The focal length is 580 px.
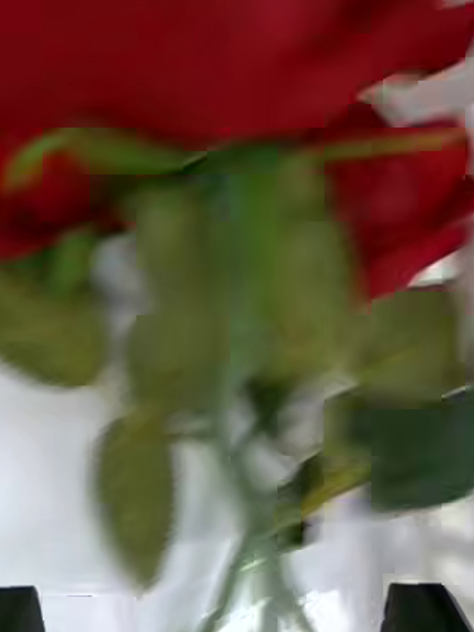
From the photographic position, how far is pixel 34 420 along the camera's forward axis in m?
0.20

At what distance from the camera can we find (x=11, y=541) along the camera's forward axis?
0.19 metres

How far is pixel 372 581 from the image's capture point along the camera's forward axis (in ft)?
0.84

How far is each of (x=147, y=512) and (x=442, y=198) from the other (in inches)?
5.96

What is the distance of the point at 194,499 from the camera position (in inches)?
8.74

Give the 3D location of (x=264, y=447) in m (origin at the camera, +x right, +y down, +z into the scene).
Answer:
(0.011, 0.052, 0.229)

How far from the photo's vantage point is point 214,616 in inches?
8.85

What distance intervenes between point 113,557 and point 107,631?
0.03 metres

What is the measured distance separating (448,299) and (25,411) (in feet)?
0.52

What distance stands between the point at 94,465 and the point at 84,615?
0.179 feet

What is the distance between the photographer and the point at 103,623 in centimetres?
20.7

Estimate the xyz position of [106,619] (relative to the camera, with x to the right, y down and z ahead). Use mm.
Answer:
(-48, 112, 207)

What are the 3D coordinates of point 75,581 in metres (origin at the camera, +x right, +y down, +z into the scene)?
(-0.058, 0.096, 0.203)

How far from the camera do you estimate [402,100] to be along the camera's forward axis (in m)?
0.23

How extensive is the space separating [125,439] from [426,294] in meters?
0.12

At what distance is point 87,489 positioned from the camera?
205mm

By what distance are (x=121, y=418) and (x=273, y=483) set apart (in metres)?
0.07

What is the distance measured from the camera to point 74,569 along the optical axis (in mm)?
203
